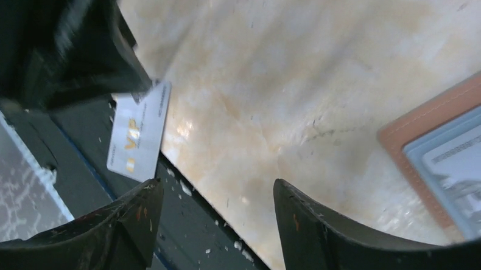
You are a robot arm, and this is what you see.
How far is the white-grey VIP card at (x=139, y=120) displaced sideways from the gripper fingers?
A. left by 6.7 centimetres
B. right by 6.7 centimetres
A
